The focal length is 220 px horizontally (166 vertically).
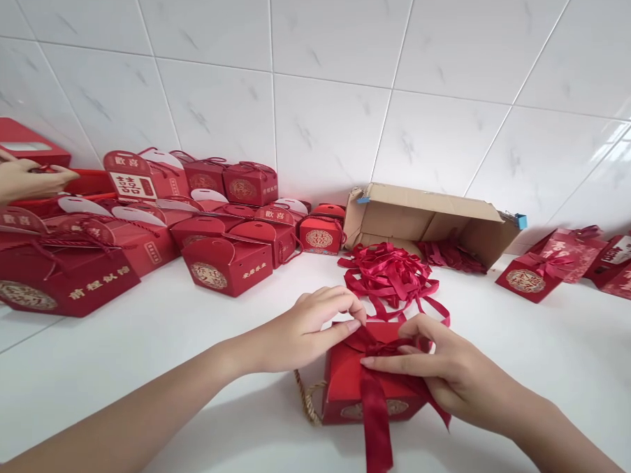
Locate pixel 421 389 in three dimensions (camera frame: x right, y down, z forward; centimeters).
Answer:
(8.8, 16.9, 16.5)

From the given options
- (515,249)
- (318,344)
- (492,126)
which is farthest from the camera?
(515,249)

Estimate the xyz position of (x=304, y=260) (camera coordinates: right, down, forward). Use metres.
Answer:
(-0.022, 0.072, 0.507)

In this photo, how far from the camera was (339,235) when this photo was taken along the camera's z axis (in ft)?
1.642

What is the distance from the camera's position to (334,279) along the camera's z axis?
45.0cm

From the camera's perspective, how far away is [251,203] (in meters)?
0.602

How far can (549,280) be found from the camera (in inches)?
13.59

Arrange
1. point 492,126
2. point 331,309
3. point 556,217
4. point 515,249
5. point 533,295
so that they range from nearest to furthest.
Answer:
1. point 331,309
2. point 533,295
3. point 492,126
4. point 556,217
5. point 515,249

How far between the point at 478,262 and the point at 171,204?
71.2cm

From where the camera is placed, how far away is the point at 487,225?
0.474 m

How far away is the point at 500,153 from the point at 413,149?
20.1cm

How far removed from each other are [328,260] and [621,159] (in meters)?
0.738

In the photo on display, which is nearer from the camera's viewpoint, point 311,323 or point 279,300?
point 311,323

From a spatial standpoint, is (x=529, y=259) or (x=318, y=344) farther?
(x=529, y=259)

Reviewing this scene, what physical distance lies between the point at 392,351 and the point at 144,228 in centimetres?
44.9

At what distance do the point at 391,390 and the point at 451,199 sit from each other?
0.479m

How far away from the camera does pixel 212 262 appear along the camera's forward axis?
35.7cm

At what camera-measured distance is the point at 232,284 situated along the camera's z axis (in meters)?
0.374

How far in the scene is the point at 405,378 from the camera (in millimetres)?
172

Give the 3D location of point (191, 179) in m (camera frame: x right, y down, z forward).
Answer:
(-0.288, -0.181, 0.608)

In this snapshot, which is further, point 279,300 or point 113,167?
point 113,167

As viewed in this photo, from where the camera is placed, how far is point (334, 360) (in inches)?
7.94

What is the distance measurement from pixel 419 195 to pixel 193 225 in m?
0.461
